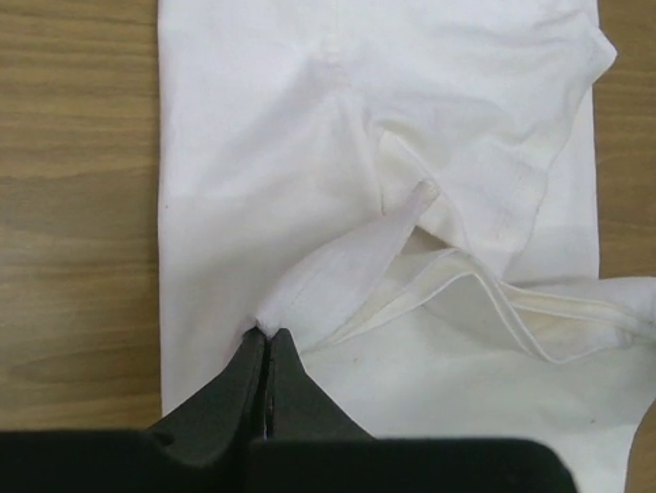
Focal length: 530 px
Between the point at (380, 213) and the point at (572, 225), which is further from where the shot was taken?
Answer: The point at (572, 225), by depth.
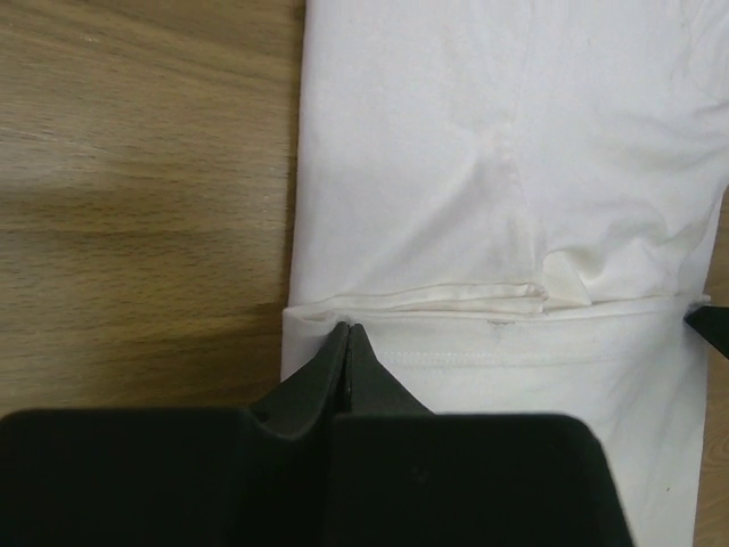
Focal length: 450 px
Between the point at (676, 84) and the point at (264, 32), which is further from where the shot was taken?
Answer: The point at (676, 84), by depth.
